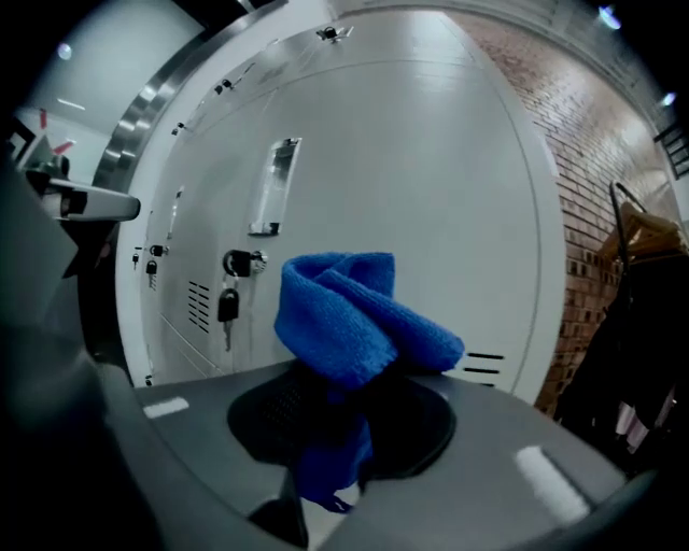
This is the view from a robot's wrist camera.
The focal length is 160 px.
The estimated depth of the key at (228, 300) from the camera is 5 in.
